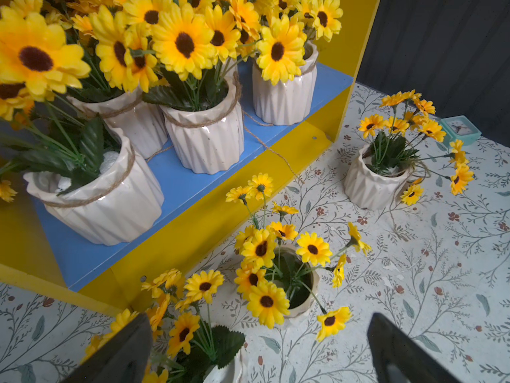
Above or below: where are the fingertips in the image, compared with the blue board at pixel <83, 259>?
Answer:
below
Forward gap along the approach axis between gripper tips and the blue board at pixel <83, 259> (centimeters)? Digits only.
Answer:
11.2
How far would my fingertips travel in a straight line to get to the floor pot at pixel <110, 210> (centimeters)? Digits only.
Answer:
16.6
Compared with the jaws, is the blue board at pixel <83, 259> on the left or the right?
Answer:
left
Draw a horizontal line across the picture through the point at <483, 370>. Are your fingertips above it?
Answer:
yes
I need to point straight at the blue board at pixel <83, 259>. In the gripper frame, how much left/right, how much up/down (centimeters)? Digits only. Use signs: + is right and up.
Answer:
-17.7, -6.6
